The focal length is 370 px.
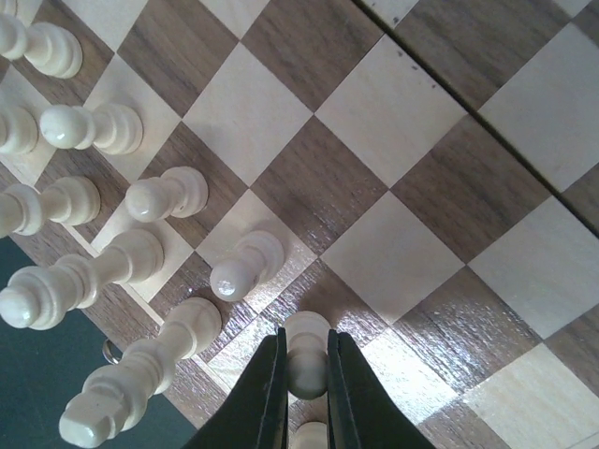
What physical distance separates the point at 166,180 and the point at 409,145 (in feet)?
0.223

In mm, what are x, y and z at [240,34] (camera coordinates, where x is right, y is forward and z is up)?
(-16, 104, 55)

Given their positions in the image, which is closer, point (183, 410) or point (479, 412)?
point (479, 412)

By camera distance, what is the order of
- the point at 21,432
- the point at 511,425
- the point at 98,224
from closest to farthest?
the point at 511,425, the point at 98,224, the point at 21,432

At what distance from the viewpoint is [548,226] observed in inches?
3.75

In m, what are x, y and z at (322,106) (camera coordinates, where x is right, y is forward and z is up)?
(0.007, 0.103, 0.034)

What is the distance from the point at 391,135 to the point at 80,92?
10.2cm

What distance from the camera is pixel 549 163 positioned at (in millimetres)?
92

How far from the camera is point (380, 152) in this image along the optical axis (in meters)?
0.102

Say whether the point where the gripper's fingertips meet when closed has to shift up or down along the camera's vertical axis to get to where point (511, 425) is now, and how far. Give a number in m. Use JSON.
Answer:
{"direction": "down", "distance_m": 0.027}

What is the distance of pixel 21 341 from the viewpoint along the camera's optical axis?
7.26 inches

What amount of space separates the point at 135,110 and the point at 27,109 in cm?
4.3

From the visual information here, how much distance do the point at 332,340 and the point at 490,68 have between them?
0.078 metres

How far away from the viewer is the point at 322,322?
11.2cm

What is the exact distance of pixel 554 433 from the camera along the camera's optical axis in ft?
0.347

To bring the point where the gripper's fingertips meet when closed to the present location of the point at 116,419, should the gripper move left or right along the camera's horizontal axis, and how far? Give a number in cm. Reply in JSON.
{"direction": "left", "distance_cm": 4.2}

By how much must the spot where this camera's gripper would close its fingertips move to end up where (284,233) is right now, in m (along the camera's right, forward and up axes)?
(-0.006, 0.018, 0.031)

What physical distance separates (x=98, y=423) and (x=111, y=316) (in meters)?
0.066

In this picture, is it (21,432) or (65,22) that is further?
(21,432)

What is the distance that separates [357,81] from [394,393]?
0.307ft

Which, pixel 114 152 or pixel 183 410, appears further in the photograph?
pixel 183 410

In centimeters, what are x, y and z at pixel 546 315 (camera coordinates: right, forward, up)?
(6.9, 10.0, -2.5)

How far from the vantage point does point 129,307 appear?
13.4cm

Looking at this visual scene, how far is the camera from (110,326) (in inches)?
5.43

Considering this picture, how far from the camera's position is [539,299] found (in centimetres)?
9.9

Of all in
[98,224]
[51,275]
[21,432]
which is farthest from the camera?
[21,432]

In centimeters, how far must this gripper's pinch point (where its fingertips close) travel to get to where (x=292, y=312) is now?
2.4
